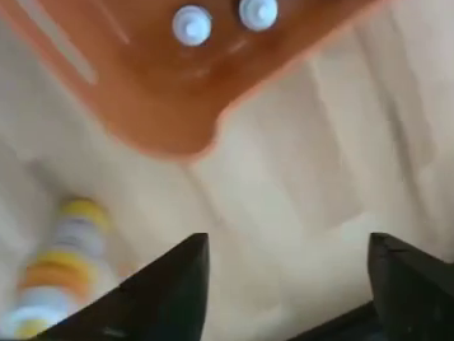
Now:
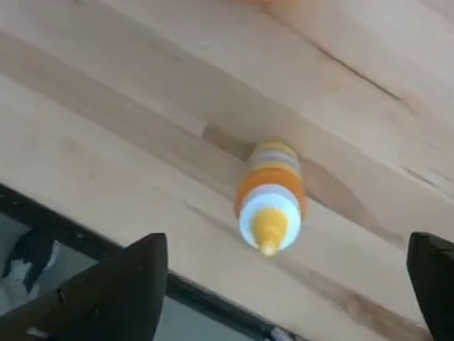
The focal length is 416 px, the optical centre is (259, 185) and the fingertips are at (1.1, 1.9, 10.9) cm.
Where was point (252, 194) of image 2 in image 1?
[35, 293]
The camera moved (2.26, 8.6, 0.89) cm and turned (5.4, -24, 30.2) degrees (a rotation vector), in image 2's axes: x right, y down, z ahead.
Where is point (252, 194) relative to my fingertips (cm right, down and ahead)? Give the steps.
Match in image 1: (35, 293)
Lens distortion: small
Without the rotation = (35, 293) rotated by (-5.4, 24, -30.2) degrees = (303, 373)
Shift in y = 373 − 194 = 179 px
Pixels from centre = 373 − 185 = 188 px
Depth = (focal length × move down − pixels from centre × move ahead) ÷ shift = (416 × 8.6 − 188 × 0.89) ÷ 179 = (3577.6 − 167.32) ÷ 179 = 3410.28 ÷ 179 = 19.1 cm
Right of the camera = (x − centre x) × depth ÷ focal length = (252 − 259) × 19.1 ÷ 416 = -0.3 cm
Down from the camera = (y − centre y) × depth ÷ focal length = (194 − 185) × 19.1 ÷ 416 = 0.4 cm
Offset = (right, down, depth) − fingertips = (-0.3, 0.4, 19.1) − (1.1, 1.9, 10.9) = (-1.4, -1.5, 8.2) cm
If I closed now, would that point be between the fingertips? no
